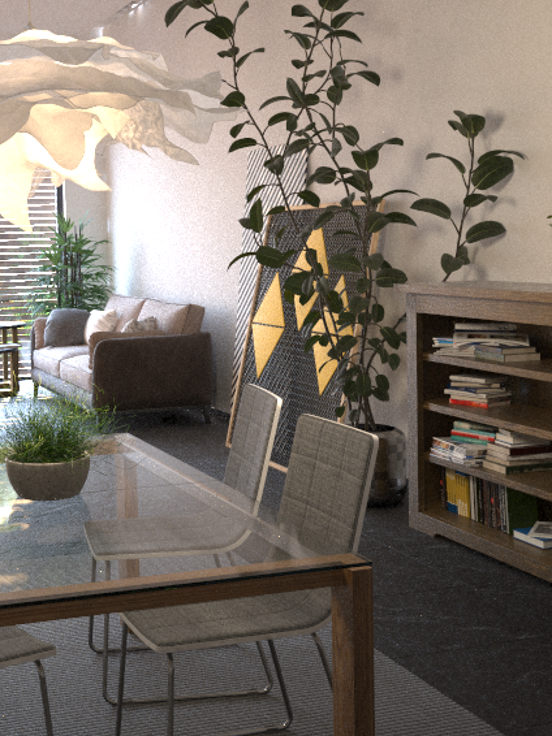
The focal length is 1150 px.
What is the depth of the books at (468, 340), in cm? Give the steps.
Endpoints: (433, 344), (496, 337)
Real size ≈ 29.3 cm
Size in pixels = √((496 - 433)² + (344 - 337)²) = 63 px
Depth = focal length · real size / size in pixels = 1150 · 29.3 / 63 = 534.8 cm
